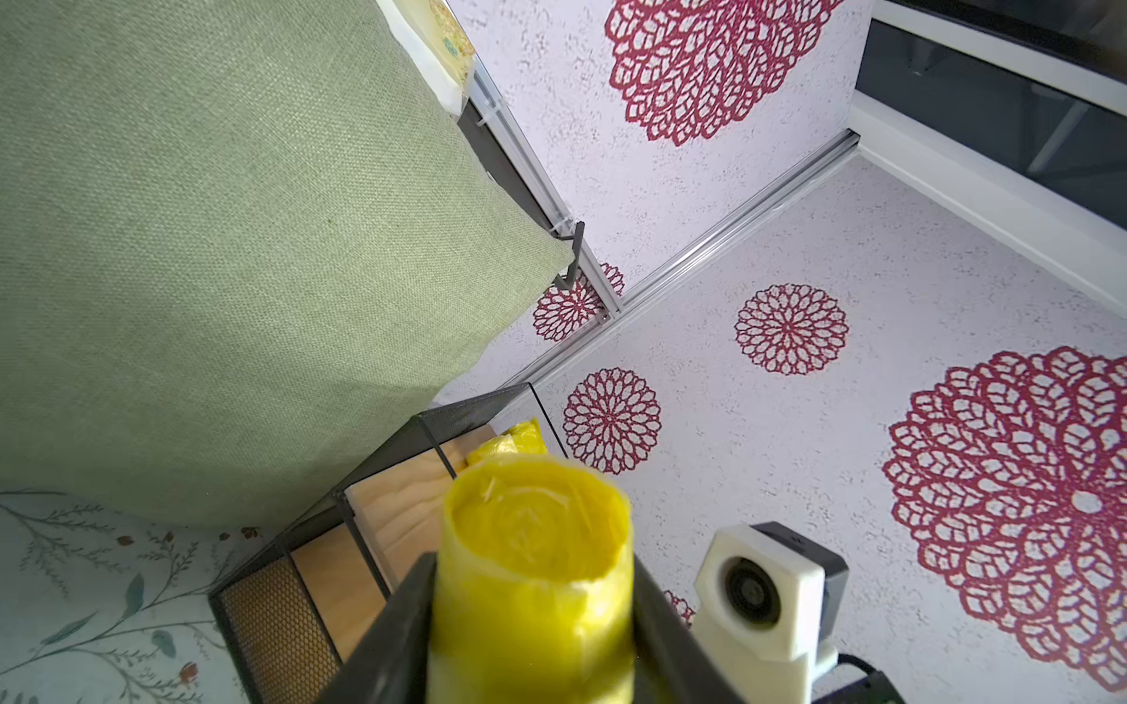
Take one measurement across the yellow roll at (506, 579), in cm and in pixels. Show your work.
Actual size: about 3.5 cm
Endpoints: (436, 579), (632, 579)
Size in the image = 632 - 436 = 196 px
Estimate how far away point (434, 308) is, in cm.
31.0
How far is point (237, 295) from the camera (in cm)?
21.9
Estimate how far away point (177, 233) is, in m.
0.192
